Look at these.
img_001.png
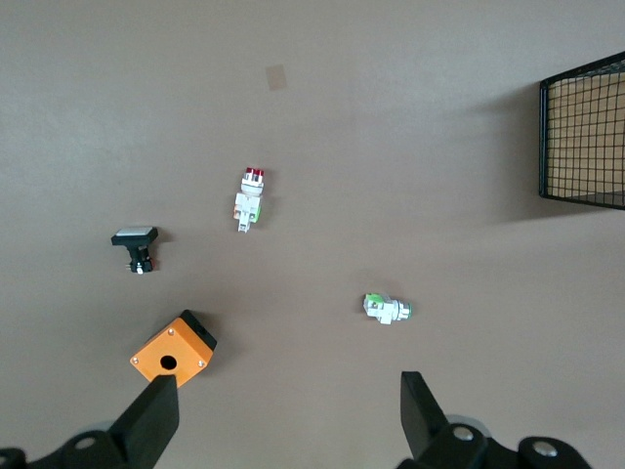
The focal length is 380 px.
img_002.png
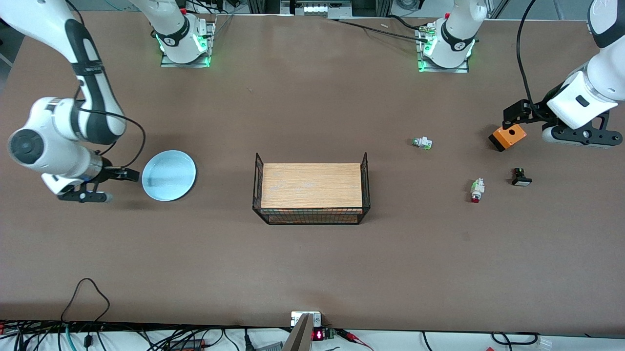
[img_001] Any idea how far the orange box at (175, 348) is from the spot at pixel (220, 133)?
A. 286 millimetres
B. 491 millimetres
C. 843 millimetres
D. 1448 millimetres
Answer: A. 286 millimetres
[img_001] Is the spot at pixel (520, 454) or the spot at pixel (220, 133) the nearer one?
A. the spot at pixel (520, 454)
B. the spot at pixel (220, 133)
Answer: A. the spot at pixel (520, 454)
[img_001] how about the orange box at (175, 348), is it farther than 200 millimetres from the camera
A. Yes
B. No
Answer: A. Yes
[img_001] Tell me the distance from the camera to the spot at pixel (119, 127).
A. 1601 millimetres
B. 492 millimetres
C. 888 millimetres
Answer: B. 492 millimetres
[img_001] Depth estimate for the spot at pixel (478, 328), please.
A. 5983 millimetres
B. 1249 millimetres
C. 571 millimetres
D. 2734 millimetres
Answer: C. 571 millimetres
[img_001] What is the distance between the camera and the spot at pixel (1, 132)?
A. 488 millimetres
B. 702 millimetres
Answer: A. 488 millimetres
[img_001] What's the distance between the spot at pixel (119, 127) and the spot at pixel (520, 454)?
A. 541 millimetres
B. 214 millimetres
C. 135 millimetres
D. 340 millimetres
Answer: A. 541 millimetres
